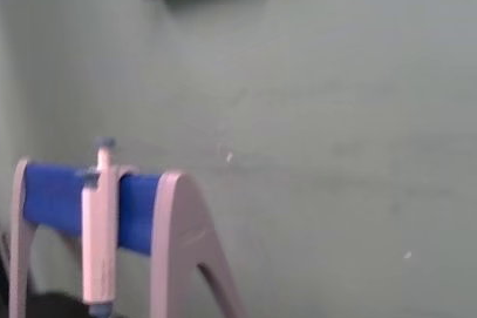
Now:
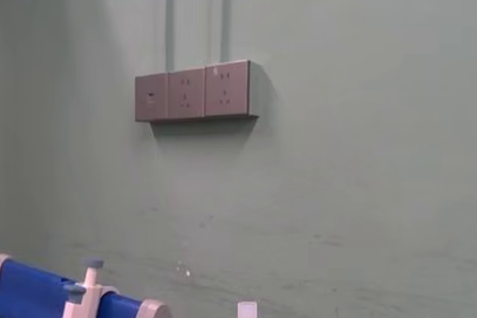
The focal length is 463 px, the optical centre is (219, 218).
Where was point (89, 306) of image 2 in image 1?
[107, 190]
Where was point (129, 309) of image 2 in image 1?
[149, 186]
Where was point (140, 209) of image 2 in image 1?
[169, 97]
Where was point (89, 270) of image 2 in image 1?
[101, 151]
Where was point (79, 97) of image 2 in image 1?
out of view
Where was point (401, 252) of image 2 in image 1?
[467, 85]
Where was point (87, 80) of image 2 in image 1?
out of view
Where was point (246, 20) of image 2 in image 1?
out of view
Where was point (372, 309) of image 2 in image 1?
[436, 158]
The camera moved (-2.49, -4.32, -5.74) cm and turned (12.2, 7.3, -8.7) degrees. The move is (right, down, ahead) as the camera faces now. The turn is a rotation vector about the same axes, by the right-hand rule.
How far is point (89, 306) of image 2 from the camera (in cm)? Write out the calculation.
In image 1: (107, 190)
Lens distortion: small
With the camera's turn undone = (107, 190) rotated by (-12.2, -7.3, 8.7) degrees = (40, 268)
Shift in x = 40 - 89 = -49 px
Pixels from centre = 40 - 219 = -179 px
Depth = (focal length * move right - pixels from centre * move ahead) / shift = (463 * (-2.49) - (-179) * (-5.74)) / (-49) = (-1152.87 - 1027.46) / (-49) = -2180.33 / (-49) = 44.5 cm
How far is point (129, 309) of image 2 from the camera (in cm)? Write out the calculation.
In image 1: (149, 186)
Lens distortion: small
With the camera's turn undone = (149, 186) rotated by (-12.2, -7.3, 8.7) degrees = (85, 270)
Shift in x = 85 - 129 = -44 px
Pixels from centre = 85 - 219 = -134 px
Depth = (focal length * move right - pixels from centre * move ahead) / shift = (463 * (-2.49) - (-134) * (-5.74)) / (-44) = (-1152.87 - 769.16) / (-44) = -1922.03 / (-44) = 43.7 cm
